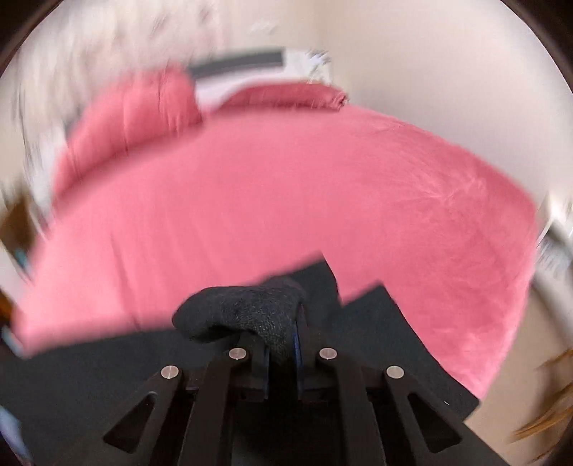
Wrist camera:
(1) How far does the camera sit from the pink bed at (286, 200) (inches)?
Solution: Close to 15.9 in.
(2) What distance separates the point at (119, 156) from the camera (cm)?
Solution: Its depth is about 69.2 cm.
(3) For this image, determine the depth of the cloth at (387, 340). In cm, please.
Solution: About 21.2 cm.
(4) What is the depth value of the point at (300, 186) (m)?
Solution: Somewhere near 0.431 m.
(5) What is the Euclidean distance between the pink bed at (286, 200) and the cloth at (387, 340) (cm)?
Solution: Looks like 29.4 cm.
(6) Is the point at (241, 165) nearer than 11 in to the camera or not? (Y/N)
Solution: N
